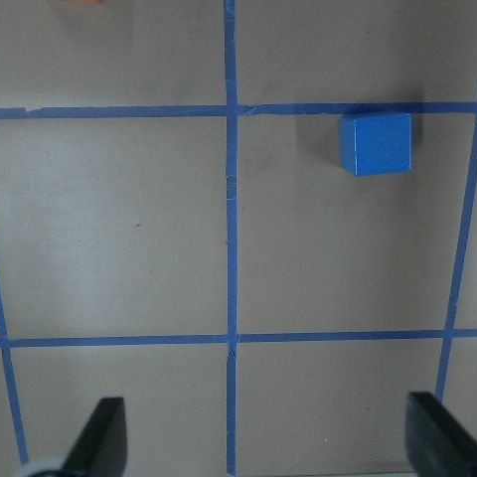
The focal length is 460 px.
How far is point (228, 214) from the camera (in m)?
0.459
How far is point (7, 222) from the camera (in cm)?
45.6
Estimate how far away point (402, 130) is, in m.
0.389
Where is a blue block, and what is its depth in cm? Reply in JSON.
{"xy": [376, 141], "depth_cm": 39.2}
